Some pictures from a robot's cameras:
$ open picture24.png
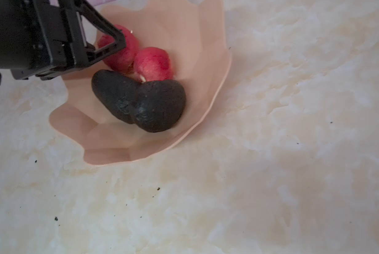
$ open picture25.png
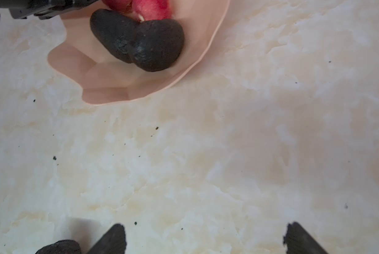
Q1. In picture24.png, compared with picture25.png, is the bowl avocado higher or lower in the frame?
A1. lower

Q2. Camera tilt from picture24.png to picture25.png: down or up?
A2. down

